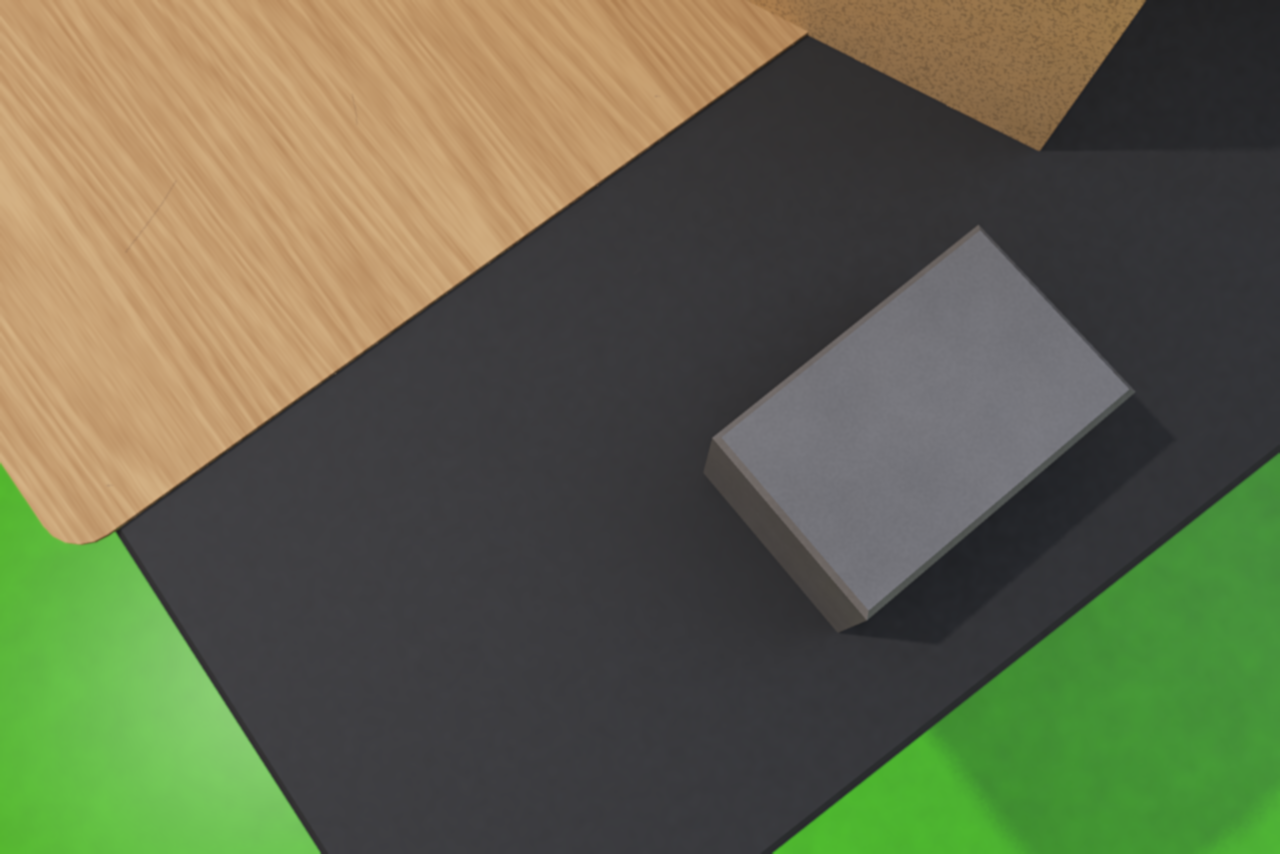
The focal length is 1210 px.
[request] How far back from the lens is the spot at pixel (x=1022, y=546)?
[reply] Around 297 mm.
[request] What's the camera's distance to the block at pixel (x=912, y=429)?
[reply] The camera is 262 mm from the block at pixel (x=912, y=429).
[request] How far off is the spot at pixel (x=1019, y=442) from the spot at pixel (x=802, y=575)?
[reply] Roughly 57 mm in a straight line.
